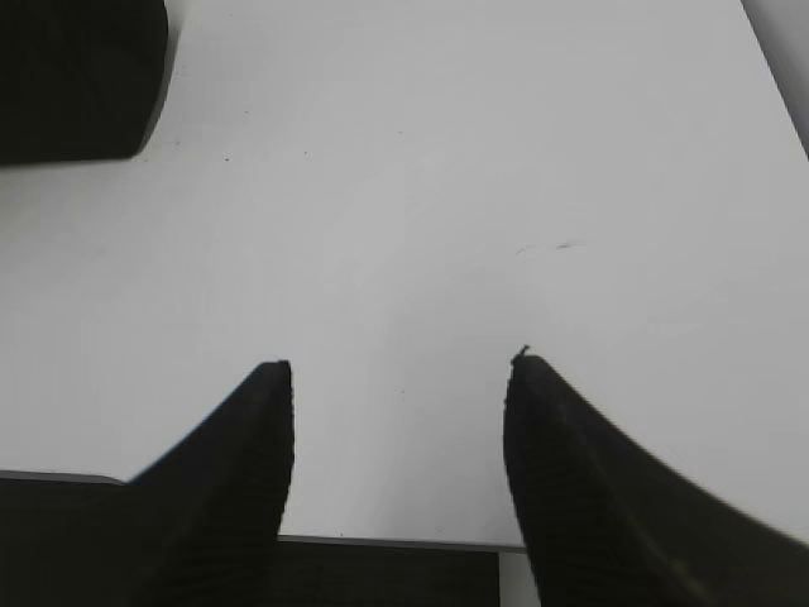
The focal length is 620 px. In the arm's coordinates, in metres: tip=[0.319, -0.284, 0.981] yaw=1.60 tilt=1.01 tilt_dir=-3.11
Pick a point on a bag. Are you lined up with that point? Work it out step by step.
Bag: pixel (77, 77)
Where the gripper would land if it went straight down: (404, 571)
Offset right in the image: about -0.192 m
Offset up in the image: about 0.271 m
Image right, in the arm's axes = (cos(yaw), sin(yaw)) = (cos(1.60), sin(1.60)) = (-0.029, 1.000)
Image up, in the arm's axes = (-sin(yaw), cos(yaw)) = (-1.000, -0.029)
Move = offset right * image right + offset up * image up = -0.192 * (-0.029, 1.000) + 0.271 * (-1.000, -0.029) = (-0.265, -0.200) m
Target = tip + move = (0.319, -0.284) + (-0.265, -0.200) = (0.054, -0.484) m
Distance to move = sqrt((-0.265)^2 + (-0.200)^2) = 0.332 m
Lined up (within 0.02 m)? 0.332 >= 0.02, so no
